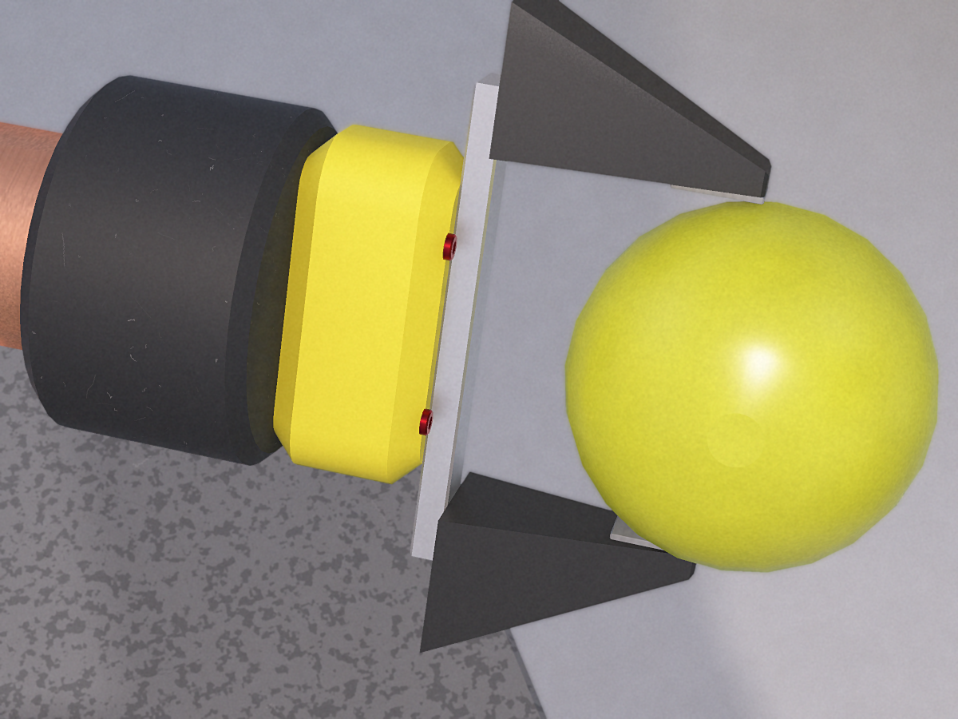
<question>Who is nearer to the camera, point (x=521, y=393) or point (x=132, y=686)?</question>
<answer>point (x=132, y=686)</answer>
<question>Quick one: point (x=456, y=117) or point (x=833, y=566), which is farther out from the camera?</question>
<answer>point (x=456, y=117)</answer>
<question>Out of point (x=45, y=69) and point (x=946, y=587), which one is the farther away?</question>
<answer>point (x=45, y=69)</answer>
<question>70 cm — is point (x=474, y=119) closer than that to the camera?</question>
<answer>yes</answer>
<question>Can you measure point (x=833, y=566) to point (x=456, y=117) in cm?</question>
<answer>55 cm</answer>
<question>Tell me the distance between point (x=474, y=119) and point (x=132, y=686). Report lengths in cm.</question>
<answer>20 cm</answer>
